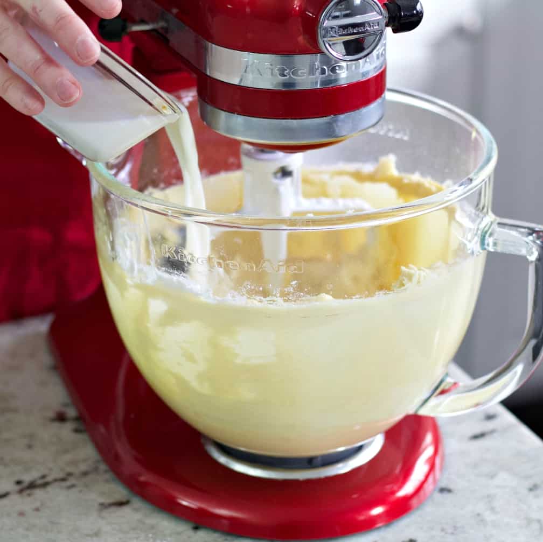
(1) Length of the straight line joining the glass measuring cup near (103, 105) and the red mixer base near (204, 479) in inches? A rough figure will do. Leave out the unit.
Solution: 10
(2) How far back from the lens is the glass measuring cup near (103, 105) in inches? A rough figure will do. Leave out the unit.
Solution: 30
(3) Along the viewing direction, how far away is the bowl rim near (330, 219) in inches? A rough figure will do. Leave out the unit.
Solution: 28
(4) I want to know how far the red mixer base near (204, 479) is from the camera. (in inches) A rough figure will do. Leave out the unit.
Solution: 32
